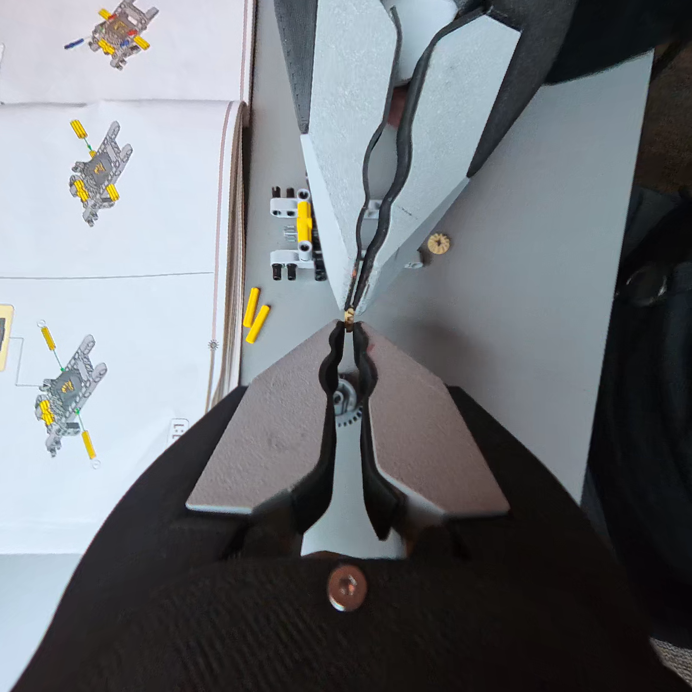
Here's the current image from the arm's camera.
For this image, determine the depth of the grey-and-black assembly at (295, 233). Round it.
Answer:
Around 19cm.
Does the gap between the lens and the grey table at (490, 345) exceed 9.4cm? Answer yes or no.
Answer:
Yes.
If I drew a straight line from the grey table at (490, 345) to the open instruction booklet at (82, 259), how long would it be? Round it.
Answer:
Around 25cm.
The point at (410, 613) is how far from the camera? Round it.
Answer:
Around 5cm.
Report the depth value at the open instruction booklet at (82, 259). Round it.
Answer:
Around 20cm.
